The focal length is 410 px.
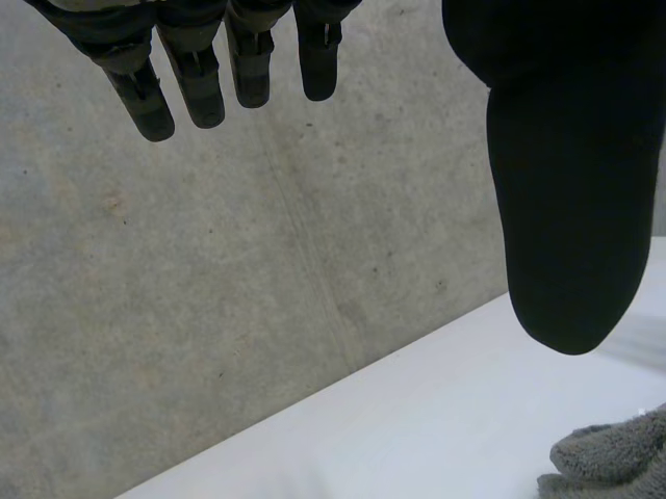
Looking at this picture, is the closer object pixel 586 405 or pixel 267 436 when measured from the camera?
pixel 586 405

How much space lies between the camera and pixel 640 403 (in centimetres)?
41.5

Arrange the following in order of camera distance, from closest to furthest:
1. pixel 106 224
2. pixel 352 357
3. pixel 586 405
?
1. pixel 586 405
2. pixel 106 224
3. pixel 352 357

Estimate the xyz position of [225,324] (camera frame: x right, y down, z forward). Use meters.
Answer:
(-0.174, 0.115, 0.653)

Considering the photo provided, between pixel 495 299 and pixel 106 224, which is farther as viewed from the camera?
pixel 495 299

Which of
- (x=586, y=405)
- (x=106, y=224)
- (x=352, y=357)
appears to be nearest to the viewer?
(x=586, y=405)

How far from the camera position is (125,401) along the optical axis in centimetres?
61.3

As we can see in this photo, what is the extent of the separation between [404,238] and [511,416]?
364mm

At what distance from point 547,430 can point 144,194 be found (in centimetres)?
60.5

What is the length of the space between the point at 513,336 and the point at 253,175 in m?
0.485

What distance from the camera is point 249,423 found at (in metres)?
0.670

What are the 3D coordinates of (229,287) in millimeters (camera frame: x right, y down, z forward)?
(-167, 55, 653)

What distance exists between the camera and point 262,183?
663 millimetres

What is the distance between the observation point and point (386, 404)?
58.0cm

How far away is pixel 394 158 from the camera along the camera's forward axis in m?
0.734

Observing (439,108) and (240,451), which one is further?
(439,108)

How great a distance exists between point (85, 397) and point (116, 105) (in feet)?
1.418

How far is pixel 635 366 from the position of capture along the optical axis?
471 mm

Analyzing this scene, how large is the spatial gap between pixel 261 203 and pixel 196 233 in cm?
11.3

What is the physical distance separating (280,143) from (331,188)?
0.112 metres

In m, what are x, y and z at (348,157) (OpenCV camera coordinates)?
(0.024, -0.165, 0.707)

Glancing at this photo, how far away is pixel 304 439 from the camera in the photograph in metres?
0.572

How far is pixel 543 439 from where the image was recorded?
16.20 inches
